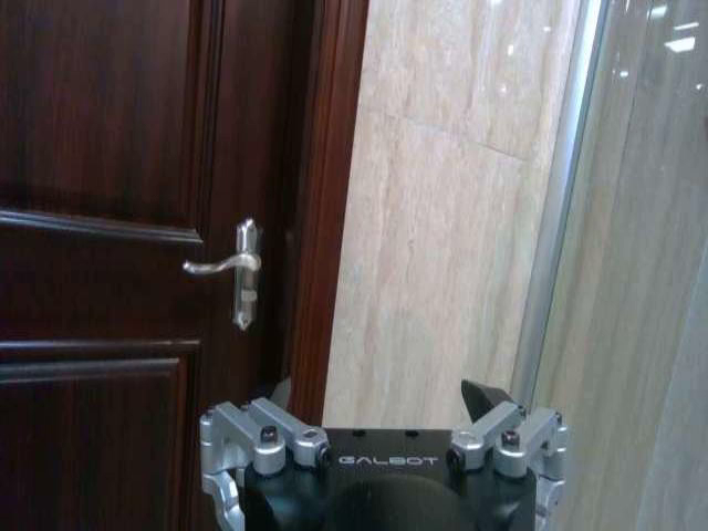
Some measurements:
Question: Estimate the camera's range to point (x=358, y=381).
Answer: About 66.8 cm from the camera.

Question: I'd like to know which is nearer the camera: point (x=512, y=364) or point (x=268, y=314).
Answer: Point (x=268, y=314) is the nearer one.

Question: what's the real distance point (x=110, y=110) to point (x=538, y=208)
Answer: Around 82.2 cm, point to point.

Question: distance from camera to point (x=564, y=68)?
Answer: 78.3 cm, roughly.

Question: need distance point (x=268, y=314) to point (x=570, y=166)
Answer: Straight line: 67.8 cm.

Question: Tell me how far it is between point (x=564, y=68) and point (x=358, y=381).
Answer: Straight line: 66.7 cm.

Question: I'm trying to figure out if point (x=538, y=208) or point (x=110, y=110) is closer to the camera. Which?
Answer: Point (x=110, y=110) sits closer.

